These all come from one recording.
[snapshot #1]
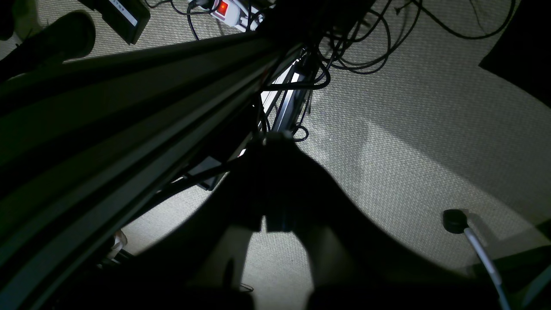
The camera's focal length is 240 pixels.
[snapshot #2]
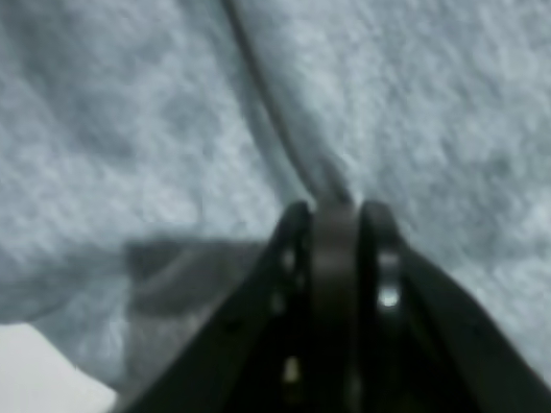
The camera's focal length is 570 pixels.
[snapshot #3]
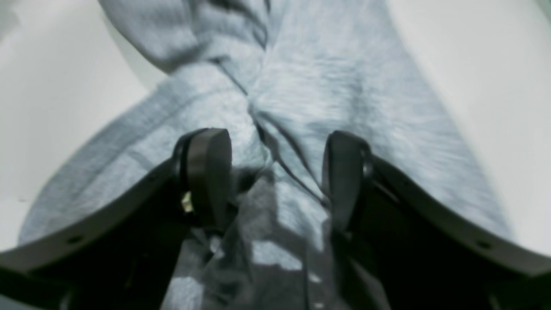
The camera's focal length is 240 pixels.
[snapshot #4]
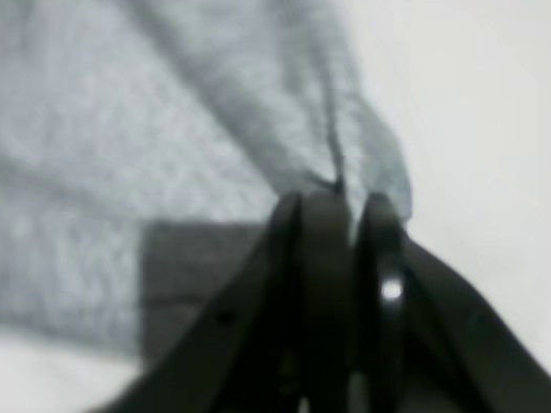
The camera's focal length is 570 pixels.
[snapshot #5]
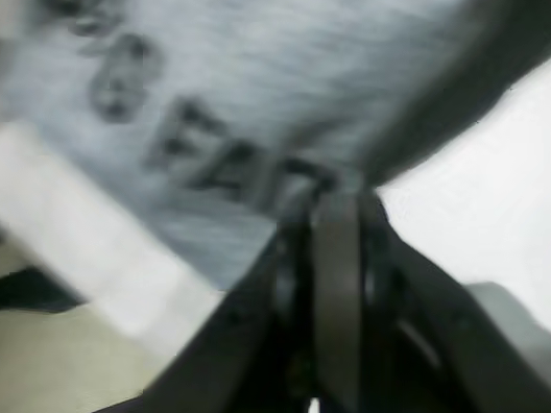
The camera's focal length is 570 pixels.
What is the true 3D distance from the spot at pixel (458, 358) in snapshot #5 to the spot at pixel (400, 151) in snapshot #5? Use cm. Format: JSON {"value_cm": 13.8}
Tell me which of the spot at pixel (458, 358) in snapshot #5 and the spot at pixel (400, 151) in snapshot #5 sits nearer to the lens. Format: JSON {"value": "spot at pixel (458, 358) in snapshot #5"}
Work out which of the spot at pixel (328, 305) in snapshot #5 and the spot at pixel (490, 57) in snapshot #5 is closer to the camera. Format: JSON {"value": "spot at pixel (328, 305) in snapshot #5"}
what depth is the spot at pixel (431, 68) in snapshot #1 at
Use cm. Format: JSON {"value_cm": 48.1}
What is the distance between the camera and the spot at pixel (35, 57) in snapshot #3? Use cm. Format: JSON {"value_cm": 16.0}
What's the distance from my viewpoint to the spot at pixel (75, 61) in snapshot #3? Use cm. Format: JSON {"value_cm": 16.4}
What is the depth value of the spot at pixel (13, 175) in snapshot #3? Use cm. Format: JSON {"value_cm": 15.2}
